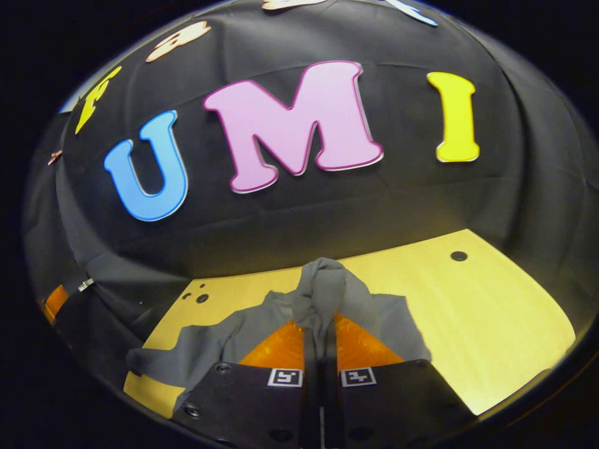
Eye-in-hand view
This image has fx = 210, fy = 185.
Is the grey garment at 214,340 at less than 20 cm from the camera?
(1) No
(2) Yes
1
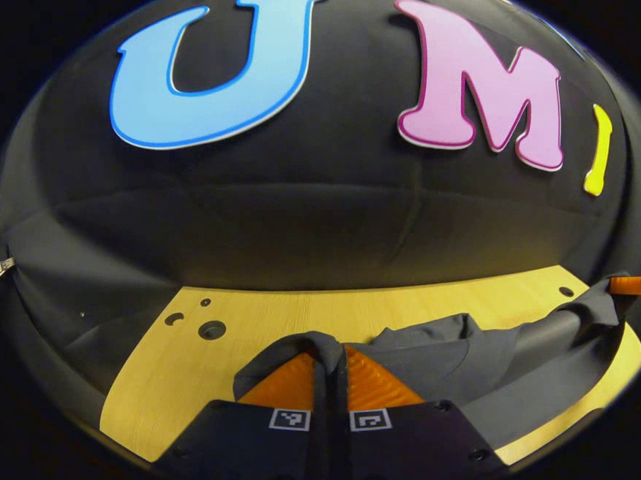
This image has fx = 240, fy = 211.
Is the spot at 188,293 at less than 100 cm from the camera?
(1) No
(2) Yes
2
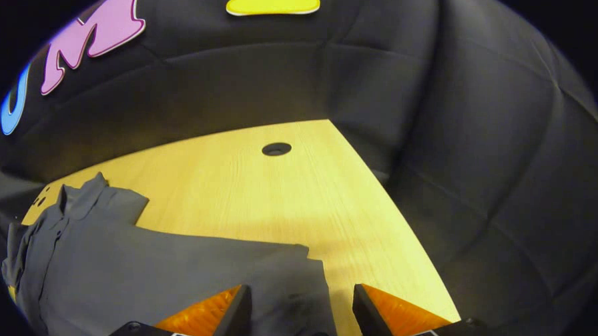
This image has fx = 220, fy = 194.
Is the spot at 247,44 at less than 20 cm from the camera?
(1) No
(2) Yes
1
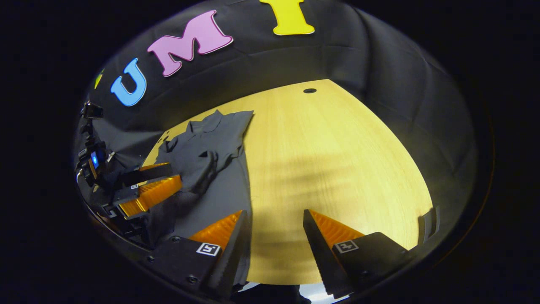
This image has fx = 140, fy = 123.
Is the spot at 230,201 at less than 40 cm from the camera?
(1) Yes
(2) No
1
